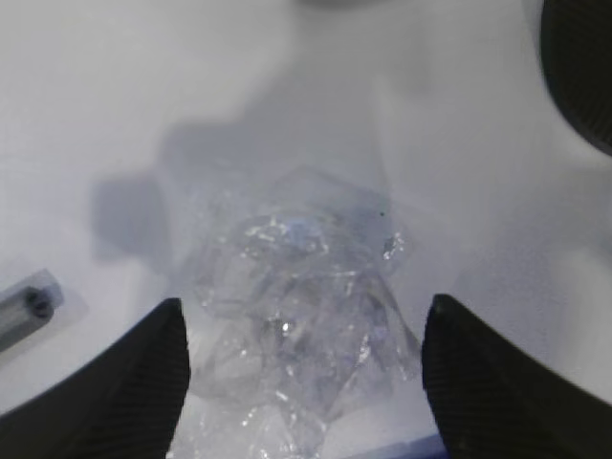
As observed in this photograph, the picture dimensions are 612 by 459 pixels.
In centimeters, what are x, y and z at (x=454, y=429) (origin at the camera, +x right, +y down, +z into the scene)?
(3.1, 4.7, 10.1)

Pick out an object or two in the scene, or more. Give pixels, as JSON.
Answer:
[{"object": "crumpled clear plastic sheet", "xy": [297, 306]}]

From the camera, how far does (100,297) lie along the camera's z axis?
0.14 meters

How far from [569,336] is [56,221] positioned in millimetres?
160

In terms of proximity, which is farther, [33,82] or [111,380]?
[33,82]

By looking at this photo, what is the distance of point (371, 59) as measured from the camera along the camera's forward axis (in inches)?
5.35

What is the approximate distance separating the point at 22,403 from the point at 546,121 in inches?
7.08

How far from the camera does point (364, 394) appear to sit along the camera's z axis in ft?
0.48

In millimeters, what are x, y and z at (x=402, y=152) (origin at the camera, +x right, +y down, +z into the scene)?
(28, -17, 139)

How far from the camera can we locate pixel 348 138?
0.14 m

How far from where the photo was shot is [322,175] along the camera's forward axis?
14.0cm

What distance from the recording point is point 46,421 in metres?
0.07

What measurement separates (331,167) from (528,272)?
0.07m

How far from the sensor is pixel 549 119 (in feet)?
0.46

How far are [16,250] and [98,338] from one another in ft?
0.12

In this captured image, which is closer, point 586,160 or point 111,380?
point 111,380

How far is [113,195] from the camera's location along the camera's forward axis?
0.455 feet

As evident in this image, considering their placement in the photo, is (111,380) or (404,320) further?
(404,320)
